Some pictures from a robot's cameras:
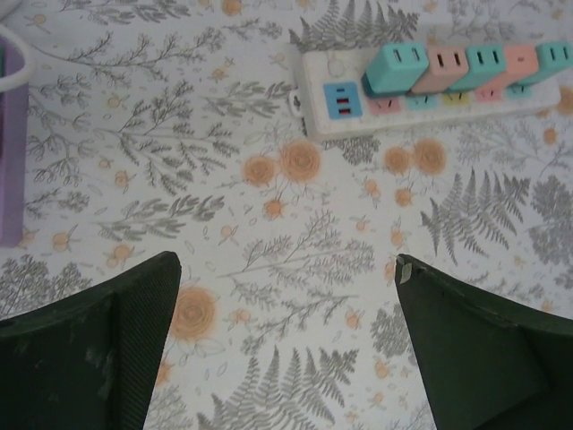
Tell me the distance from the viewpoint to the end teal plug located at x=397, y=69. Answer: It's 288 millimeters away.
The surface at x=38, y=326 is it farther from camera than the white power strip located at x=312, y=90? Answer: no
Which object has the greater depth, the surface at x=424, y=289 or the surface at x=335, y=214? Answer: The surface at x=335, y=214, by depth.
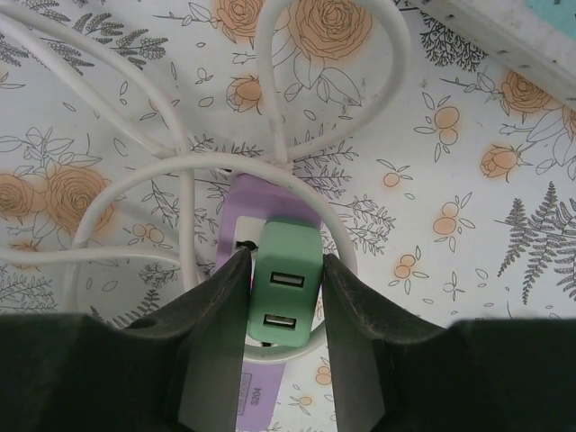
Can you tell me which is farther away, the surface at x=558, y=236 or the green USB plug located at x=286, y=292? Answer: The more distant is the surface at x=558, y=236.
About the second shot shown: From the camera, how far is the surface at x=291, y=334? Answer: Roughly 136 millimeters from the viewpoint.
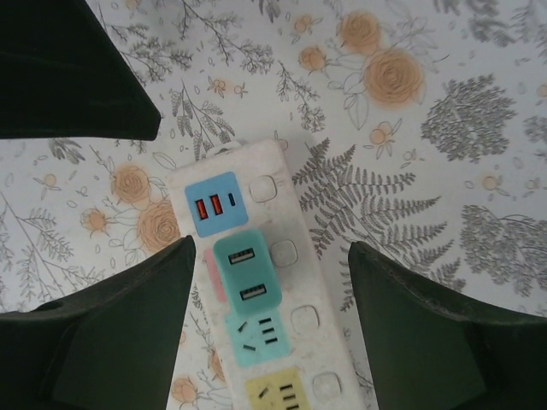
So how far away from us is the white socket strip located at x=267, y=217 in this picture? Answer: Roughly 208 millimeters.
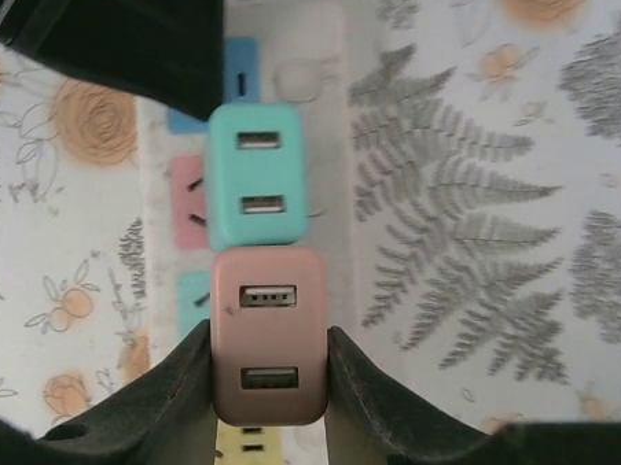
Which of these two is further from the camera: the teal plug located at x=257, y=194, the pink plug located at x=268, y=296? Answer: It's the teal plug.
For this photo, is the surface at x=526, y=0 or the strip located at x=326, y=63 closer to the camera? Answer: That would be the strip located at x=326, y=63.
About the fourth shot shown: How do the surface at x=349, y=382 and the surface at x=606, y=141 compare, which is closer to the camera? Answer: I'd say the surface at x=349, y=382.
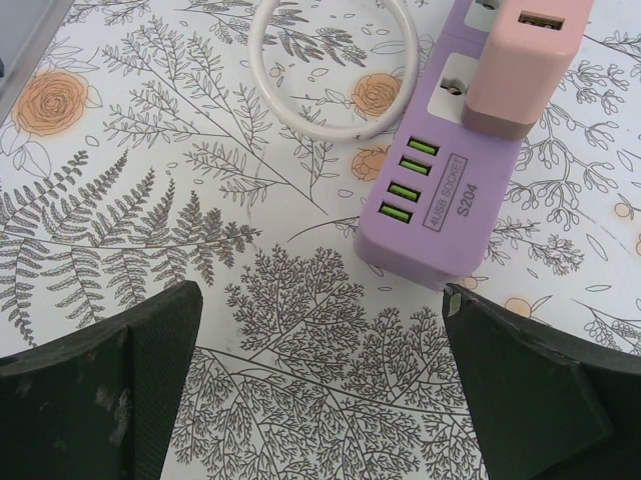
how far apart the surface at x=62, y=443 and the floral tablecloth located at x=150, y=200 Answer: Somewhere around 138 millimeters.
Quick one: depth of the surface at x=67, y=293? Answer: Maybe 181 millimeters.
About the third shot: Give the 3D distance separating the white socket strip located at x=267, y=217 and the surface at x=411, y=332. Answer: roughly 135 millimeters
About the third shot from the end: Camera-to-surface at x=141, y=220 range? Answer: Looks like 247 millimeters.
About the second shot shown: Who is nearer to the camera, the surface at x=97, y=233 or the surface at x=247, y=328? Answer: The surface at x=247, y=328 is nearer the lens.
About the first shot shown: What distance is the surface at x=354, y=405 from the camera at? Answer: It's 336 millimeters away.
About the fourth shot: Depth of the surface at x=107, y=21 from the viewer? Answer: It's 143 millimeters away.
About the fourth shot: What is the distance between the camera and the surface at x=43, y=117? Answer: 221 millimeters, roughly.
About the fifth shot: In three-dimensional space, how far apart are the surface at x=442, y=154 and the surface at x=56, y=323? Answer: 185 millimeters or so.
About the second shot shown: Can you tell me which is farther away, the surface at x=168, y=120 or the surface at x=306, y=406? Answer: The surface at x=306, y=406 is the farther one.
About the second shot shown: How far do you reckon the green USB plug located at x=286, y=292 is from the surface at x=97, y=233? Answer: It comes to 143 millimeters.
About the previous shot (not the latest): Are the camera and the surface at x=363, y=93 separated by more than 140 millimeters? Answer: yes
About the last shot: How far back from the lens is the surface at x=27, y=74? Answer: Close to 218 millimeters.
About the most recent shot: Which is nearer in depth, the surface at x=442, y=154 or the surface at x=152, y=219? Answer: Closer: the surface at x=442, y=154
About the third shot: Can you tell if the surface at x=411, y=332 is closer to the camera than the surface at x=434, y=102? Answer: yes
